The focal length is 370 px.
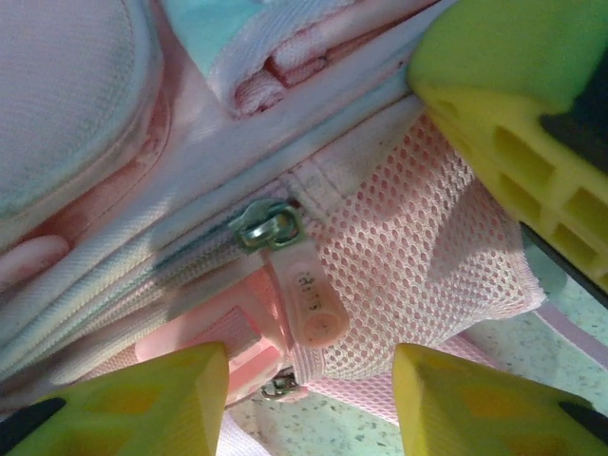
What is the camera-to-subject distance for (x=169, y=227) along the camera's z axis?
8.7 cm

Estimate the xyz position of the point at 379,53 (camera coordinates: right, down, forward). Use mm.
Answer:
(17, -39, 83)

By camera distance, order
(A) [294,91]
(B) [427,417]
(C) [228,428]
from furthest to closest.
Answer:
(C) [228,428]
(A) [294,91]
(B) [427,417]

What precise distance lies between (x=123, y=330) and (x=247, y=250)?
0.141ft

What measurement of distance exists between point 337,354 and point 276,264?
4.2 cm

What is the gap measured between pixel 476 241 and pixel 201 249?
0.080m

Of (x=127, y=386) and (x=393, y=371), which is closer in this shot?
(x=127, y=386)

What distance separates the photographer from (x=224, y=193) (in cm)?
8.6

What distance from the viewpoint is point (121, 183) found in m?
0.106

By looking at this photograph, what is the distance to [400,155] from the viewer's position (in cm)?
9.8

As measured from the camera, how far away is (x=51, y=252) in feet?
0.318

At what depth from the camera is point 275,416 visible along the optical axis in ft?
0.661

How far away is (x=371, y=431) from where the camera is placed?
20.1 centimetres

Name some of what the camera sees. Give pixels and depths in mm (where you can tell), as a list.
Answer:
- mesh pocket (418, 237)
- metal slider (267, 226): 84 mm

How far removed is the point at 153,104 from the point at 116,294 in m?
0.053

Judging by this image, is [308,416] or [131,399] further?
[308,416]

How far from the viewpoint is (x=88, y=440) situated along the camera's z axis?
0.060m

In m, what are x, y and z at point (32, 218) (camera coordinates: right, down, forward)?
(-0.071, -0.002, 0.096)
